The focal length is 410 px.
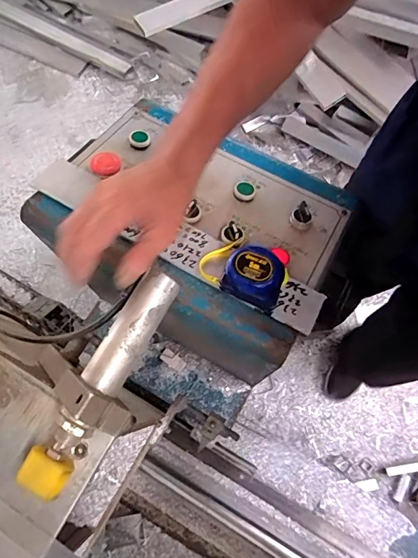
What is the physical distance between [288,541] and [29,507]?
473 millimetres

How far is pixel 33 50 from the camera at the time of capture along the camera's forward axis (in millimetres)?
1661

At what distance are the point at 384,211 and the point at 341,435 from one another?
88.6cm

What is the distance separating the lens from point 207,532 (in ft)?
2.25

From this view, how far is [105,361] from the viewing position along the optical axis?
36.0 centimetres

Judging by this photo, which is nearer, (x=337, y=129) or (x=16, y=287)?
(x=16, y=287)

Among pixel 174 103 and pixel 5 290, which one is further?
pixel 174 103

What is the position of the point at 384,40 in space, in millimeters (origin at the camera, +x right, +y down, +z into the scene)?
(528, -717, 1227)

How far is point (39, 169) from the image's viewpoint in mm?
1511

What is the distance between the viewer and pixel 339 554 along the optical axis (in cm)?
66.2

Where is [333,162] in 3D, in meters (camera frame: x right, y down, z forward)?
(0.441, -0.414, 1.448)

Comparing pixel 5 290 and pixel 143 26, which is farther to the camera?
pixel 143 26

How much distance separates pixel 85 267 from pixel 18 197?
51.76 inches

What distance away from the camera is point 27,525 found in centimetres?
35.2

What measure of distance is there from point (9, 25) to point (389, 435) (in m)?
2.07

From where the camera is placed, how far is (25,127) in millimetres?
1559

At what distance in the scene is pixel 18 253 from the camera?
1425 millimetres

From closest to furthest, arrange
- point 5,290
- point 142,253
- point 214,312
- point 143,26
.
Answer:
point 142,253 < point 214,312 < point 5,290 < point 143,26

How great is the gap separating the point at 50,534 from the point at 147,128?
0.51m

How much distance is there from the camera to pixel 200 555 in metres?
0.72

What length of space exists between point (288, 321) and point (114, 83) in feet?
4.87

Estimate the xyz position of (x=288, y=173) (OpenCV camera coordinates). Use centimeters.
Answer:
(11.4, -15.2, 58.7)

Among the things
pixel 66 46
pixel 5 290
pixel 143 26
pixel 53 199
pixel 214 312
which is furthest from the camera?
pixel 66 46
